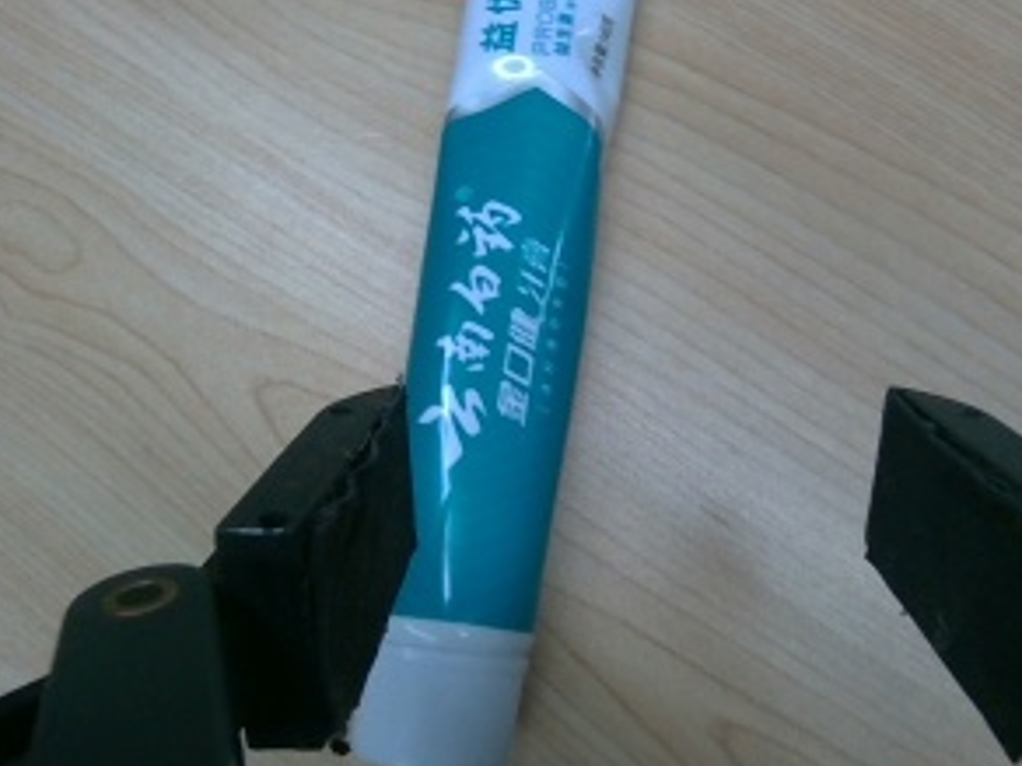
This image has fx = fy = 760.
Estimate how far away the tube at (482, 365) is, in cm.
14.5
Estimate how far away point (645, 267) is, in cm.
16.9
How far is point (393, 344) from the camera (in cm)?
16.5
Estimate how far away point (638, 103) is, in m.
0.180
